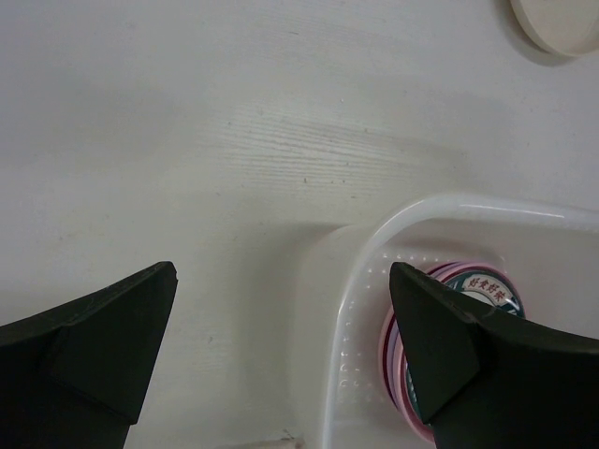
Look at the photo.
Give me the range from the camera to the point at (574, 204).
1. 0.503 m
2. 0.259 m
1
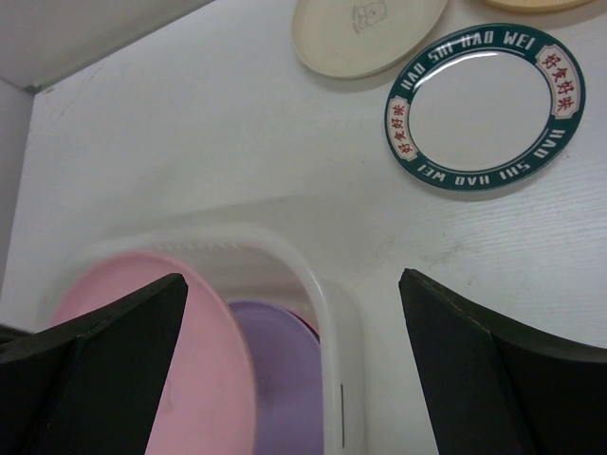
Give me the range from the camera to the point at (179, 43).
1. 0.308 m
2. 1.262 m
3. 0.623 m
3
